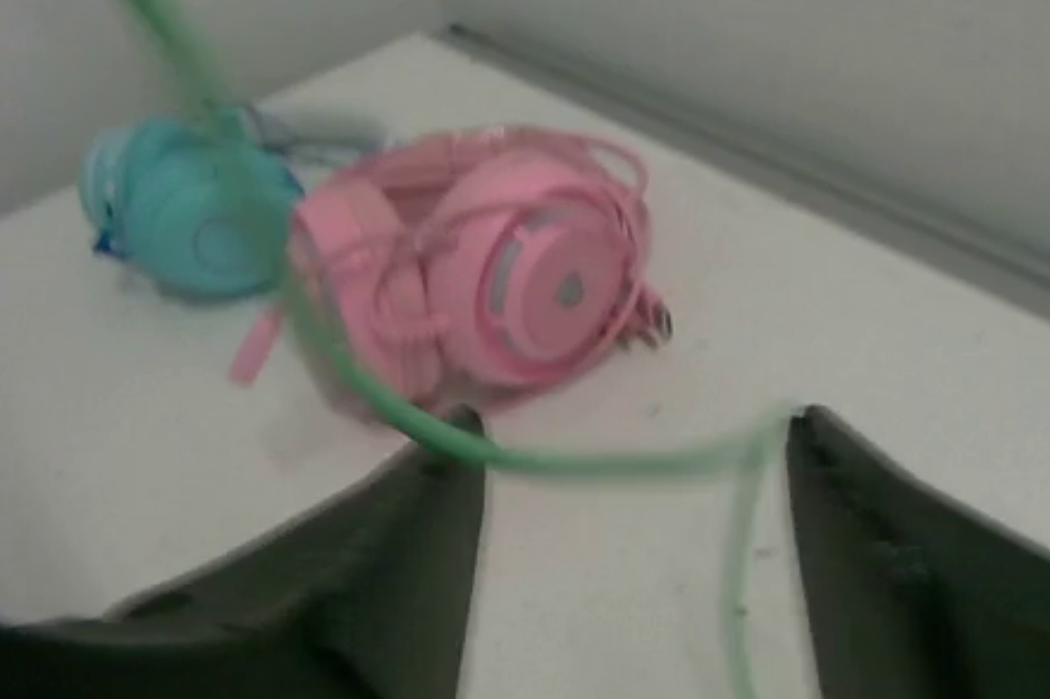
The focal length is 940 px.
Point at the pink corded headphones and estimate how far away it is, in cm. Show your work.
Position in the image: (480, 254)
Opposite edges: (311, 291), (648, 238)
Apparent size = sqrt((648 - 311)^2 + (291 - 238)^2) = 341 px
Physical size: about 15.0 cm
Distance from the camera = focal length * physical size / apparent size = 940 * 15.0 / 341 = 41.3 cm
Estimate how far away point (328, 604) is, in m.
0.07
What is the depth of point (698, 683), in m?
0.32
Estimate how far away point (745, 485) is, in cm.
38.0
